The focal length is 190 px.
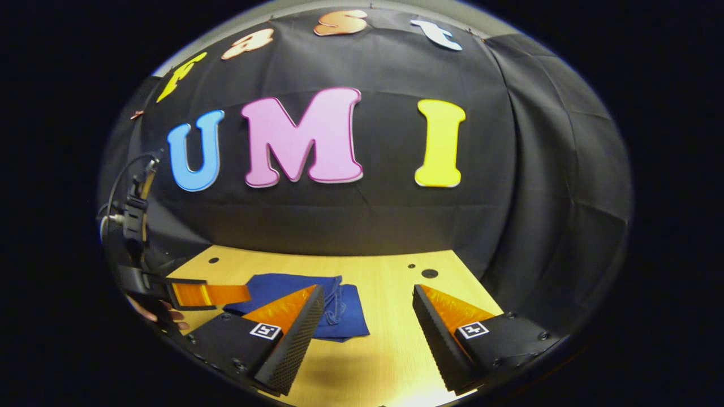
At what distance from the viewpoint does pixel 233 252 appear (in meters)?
0.634

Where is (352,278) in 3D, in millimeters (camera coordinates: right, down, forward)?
(-33, 252, 531)

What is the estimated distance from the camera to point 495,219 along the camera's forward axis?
1.912ft

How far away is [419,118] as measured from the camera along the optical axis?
44.8 cm

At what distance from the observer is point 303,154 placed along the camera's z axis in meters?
0.457

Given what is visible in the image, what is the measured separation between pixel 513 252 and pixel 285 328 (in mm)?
801

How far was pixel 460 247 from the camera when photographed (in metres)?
0.624

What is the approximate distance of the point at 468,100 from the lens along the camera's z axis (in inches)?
17.31

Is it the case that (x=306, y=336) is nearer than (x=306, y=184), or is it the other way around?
(x=306, y=336)

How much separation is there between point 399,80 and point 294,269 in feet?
2.586

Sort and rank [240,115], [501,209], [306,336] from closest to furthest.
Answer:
[306,336]
[240,115]
[501,209]

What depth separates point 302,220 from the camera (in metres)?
0.557

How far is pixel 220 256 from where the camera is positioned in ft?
1.917

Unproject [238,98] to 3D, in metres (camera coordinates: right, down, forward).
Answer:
(-0.408, -0.409, 0.376)

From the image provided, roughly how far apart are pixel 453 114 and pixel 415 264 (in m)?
0.577

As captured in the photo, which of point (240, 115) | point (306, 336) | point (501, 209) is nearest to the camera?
point (306, 336)

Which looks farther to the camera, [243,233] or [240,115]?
[243,233]

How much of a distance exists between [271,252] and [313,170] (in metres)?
0.451

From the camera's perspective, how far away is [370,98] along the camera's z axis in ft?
1.390

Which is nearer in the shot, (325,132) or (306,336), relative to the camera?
(306,336)

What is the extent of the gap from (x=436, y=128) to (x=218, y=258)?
0.997m

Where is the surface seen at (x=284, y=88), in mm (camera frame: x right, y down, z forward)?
(-236, -407, 390)

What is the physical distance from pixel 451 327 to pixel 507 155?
73.9cm
